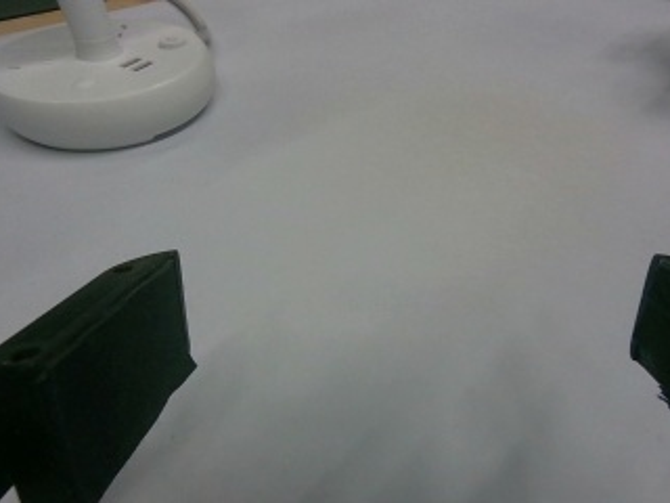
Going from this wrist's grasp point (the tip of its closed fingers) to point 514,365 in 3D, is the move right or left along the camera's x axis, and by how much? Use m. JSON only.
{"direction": "right", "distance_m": 0.046}

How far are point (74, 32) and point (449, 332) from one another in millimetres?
245

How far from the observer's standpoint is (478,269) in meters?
0.191

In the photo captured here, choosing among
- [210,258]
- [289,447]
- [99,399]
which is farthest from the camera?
[210,258]

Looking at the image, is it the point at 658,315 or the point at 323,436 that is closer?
the point at 658,315

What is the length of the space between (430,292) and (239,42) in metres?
0.273

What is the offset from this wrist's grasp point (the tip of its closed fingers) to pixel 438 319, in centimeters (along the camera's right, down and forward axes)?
(2.2, 1.9, 6.0)

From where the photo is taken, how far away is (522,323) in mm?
170

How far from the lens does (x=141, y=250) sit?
0.197 m

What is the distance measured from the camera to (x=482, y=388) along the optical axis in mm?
152

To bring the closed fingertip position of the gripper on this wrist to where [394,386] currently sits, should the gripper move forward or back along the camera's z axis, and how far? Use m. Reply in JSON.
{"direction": "forward", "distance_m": 0.040}

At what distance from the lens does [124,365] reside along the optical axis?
7.3 cm

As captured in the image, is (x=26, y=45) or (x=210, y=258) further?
(x=26, y=45)

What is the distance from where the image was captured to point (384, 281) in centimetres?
18.6

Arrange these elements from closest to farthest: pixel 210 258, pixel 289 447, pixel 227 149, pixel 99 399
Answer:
1. pixel 99 399
2. pixel 289 447
3. pixel 210 258
4. pixel 227 149

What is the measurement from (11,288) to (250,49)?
24.2 centimetres

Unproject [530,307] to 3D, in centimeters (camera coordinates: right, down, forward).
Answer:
(7.8, 2.2, 17.6)

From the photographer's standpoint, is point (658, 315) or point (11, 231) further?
point (11, 231)

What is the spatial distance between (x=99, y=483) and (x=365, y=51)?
0.346 metres

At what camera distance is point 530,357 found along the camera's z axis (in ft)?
0.525

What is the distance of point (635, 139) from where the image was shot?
0.875ft

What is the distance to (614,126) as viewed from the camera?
0.277m

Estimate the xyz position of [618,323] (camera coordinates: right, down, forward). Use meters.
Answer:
(0.111, 0.028, 0.170)

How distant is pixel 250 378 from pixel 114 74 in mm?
188

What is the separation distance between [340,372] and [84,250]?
121 mm

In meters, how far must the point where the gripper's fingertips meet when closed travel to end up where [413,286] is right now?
0.073

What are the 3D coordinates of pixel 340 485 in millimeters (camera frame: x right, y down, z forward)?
(2, 68, 131)
